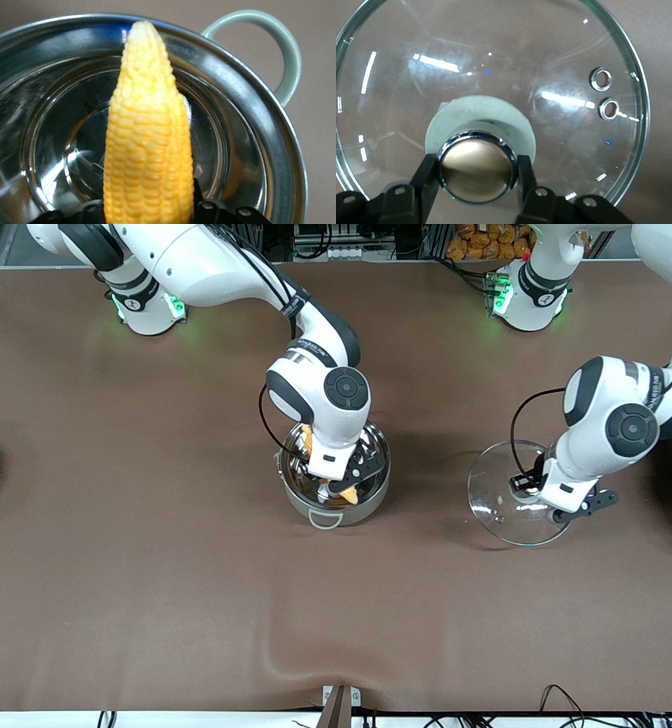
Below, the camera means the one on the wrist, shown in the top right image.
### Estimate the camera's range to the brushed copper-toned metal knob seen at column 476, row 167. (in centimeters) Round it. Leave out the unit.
14

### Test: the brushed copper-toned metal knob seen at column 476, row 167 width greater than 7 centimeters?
No

